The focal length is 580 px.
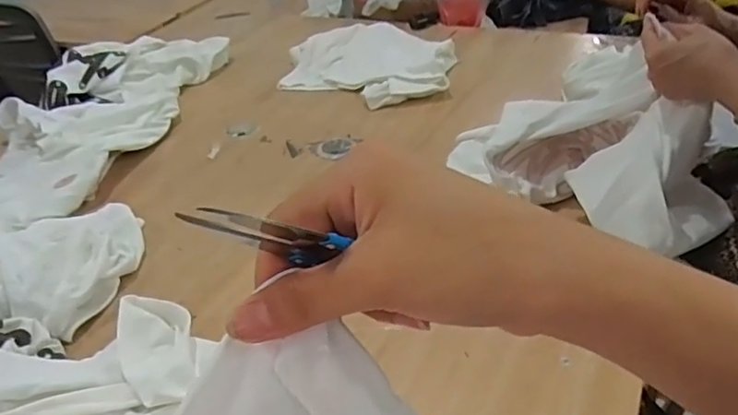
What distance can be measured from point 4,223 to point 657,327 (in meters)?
0.883

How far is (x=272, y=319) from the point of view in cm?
19.5

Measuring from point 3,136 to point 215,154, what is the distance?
0.419 meters

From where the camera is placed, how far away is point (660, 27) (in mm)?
641

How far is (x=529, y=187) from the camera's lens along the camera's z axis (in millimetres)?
734

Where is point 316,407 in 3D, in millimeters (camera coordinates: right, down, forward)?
(-19, 71, 207)

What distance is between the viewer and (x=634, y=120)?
70.4 cm

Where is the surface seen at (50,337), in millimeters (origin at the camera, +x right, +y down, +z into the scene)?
(-345, 141, 625)

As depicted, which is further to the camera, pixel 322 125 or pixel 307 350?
pixel 322 125

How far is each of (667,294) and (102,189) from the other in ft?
2.942

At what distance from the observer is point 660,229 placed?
620 millimetres

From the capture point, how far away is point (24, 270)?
0.637 metres

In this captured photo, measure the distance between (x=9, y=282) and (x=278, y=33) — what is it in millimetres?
1042

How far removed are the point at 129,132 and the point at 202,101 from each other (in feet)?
0.631

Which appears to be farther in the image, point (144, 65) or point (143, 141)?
point (144, 65)

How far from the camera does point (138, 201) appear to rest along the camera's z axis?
891 mm

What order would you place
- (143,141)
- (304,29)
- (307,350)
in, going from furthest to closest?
(304,29)
(143,141)
(307,350)

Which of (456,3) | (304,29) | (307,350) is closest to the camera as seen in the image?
(307,350)

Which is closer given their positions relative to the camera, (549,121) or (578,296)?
(578,296)

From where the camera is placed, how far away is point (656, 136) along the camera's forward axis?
0.660 m

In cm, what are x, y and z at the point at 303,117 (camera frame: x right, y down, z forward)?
(-11.6, -16.1, 103.2)

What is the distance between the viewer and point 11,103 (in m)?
1.012

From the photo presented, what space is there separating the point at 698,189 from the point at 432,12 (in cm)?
83.4
